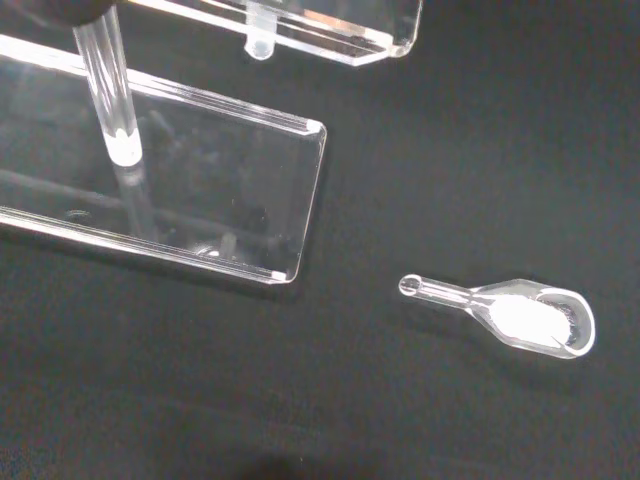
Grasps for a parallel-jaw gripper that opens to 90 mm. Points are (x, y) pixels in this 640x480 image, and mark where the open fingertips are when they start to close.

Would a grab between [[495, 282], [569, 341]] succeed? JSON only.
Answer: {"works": false, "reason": "too_narrow"}

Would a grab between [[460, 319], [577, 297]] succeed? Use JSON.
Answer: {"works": false, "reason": "slips"}

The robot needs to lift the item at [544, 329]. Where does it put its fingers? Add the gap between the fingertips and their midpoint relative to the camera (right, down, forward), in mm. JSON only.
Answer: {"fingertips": [[514, 350], [534, 269]], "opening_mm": 49, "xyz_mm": [110, 37, 334]}

